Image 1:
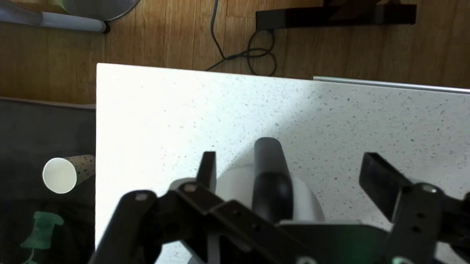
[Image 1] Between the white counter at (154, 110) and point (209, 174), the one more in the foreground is point (209, 174).
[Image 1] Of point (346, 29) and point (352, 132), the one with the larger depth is point (346, 29).
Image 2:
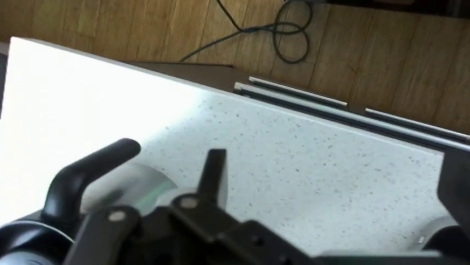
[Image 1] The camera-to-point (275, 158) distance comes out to 21.3cm.
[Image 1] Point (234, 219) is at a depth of 8.8cm.
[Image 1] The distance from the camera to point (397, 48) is 116.2cm.
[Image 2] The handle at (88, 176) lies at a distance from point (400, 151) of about 30.7cm.
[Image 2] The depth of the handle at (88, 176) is 34.4cm.
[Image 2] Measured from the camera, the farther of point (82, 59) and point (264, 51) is point (264, 51).
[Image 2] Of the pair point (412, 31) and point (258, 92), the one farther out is point (412, 31).
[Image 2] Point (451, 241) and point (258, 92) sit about 27.7cm from each other.
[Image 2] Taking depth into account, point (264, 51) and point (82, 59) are 92.3cm apart.
